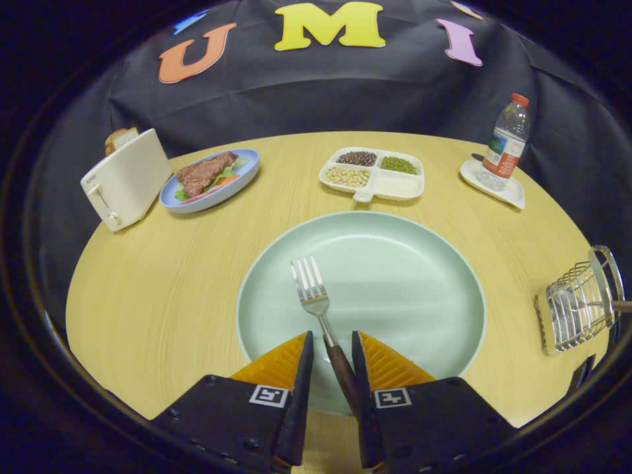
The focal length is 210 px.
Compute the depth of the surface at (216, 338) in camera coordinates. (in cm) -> roughly 16.4cm
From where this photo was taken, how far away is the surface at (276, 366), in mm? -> roughly 95mm
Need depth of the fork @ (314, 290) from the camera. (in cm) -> roughly 18.5cm
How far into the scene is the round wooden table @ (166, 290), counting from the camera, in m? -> roughly 0.204m
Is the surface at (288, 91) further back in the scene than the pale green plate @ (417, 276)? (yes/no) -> yes
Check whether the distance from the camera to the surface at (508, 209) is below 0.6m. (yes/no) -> yes
